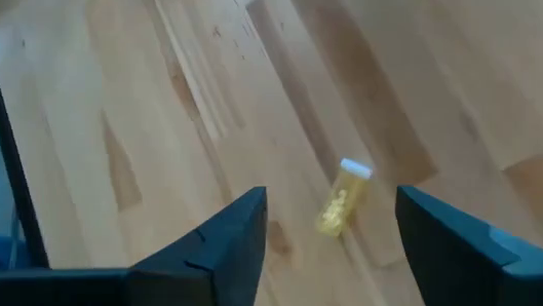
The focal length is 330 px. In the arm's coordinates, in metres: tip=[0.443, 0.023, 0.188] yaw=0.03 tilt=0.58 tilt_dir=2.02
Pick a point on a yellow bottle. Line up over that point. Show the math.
Yellow bottle: pixel (347, 192)
Going straight down, the gripper lands at: (373, 197)
Error right in the image ≈ -0.022 m
Error up in the image ≈ 0.005 m
Image right, in the arm's axes = (cos(yaw), sin(yaw)) = (cos(0.03), sin(0.03)) = (1.000, 0.030)
Image up, in the arm's axes = (-sin(yaw), cos(yaw)) = (-0.030, 1.000)
Move = error right * image right + error up * image up = -0.022 * (1.000, 0.030) + 0.005 * (-0.030, 1.000) = (-0.022, 0.004) m
Target = tip + move = (0.443, 0.023) + (-0.022, 0.004) = (0.421, 0.027) m
Length of the move = sqrt((-0.022)^2 + 0.004^2) = 0.022 m
Lined up before the move (within 0.02 m)? 0.022 >= 0.02, so no
